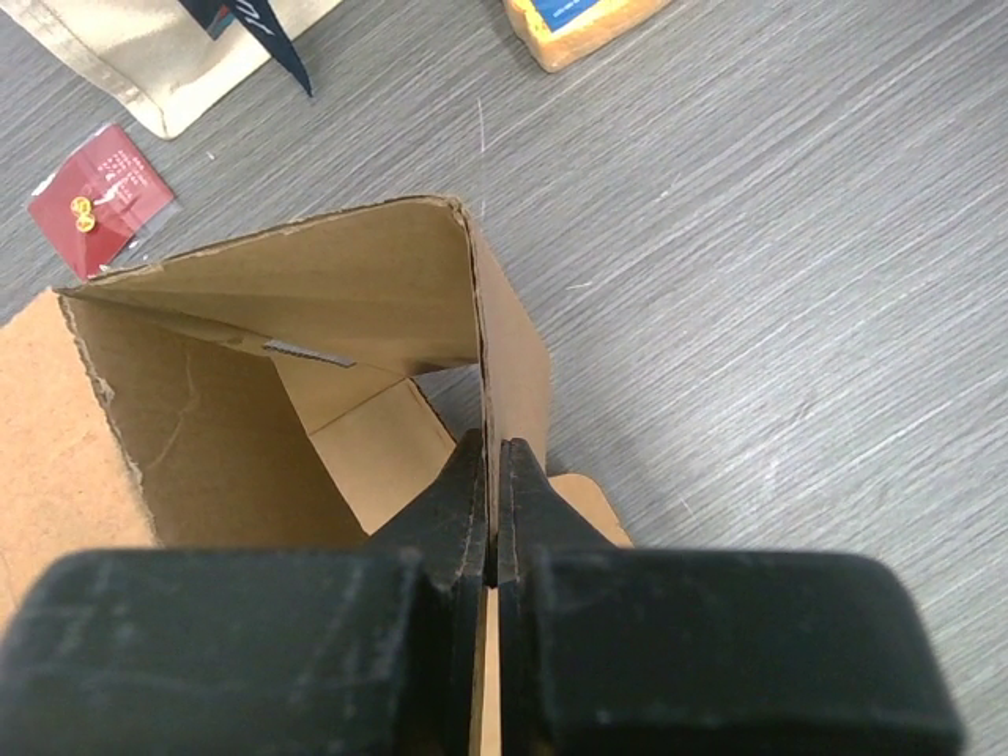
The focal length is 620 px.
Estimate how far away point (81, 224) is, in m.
0.33
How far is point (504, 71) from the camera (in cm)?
30.7
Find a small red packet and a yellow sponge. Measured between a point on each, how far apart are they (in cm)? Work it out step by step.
Small red packet: pixel (106, 192), depth ≈ 32.8 cm
Yellow sponge: pixel (569, 35), depth ≈ 27.6 cm
Difference in the image plane ≈ 24.9 cm
Depth difference = 32.8 − 27.6 = 5.2 cm
Distance = √(difference in the image plane² + depth difference²) = √(24.9² + 5.2²) = 25.4 cm
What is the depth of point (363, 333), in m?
0.19
